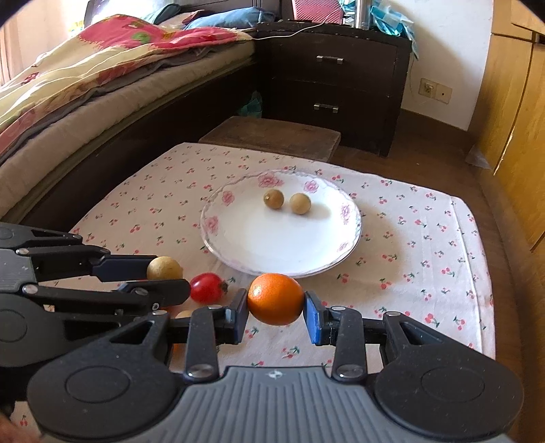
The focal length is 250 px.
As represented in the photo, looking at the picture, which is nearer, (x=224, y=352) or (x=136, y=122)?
(x=224, y=352)

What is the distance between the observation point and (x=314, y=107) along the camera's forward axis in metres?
0.877

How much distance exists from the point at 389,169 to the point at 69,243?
0.981 meters

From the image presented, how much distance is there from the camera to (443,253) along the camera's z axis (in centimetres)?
27.9

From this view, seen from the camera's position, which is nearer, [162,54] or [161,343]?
[161,343]

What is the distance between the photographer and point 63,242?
12.9 cm

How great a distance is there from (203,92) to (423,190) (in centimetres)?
59.1

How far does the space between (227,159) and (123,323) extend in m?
0.389

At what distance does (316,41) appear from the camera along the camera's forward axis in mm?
683

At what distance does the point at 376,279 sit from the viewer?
0.854ft

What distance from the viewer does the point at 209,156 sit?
1.478 feet

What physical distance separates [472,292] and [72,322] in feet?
1.171

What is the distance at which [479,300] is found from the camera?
0.726 ft

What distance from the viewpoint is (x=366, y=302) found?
0.242 meters

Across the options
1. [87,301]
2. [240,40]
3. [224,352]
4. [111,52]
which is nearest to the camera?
[87,301]

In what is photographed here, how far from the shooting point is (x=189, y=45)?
0.485 m

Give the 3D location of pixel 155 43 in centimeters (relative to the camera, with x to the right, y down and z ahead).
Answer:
(-27.3, -44.2, 40.5)

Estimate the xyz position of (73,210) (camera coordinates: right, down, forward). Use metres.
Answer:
(-0.343, -0.046, 0.331)

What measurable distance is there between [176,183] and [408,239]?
358 millimetres

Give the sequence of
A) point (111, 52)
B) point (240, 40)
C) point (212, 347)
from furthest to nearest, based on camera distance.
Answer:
point (240, 40) → point (111, 52) → point (212, 347)

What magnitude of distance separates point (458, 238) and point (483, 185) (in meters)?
0.845

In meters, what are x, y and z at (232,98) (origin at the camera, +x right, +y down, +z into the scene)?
(-0.140, -0.458, 0.744)

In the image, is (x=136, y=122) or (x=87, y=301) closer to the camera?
(x=87, y=301)
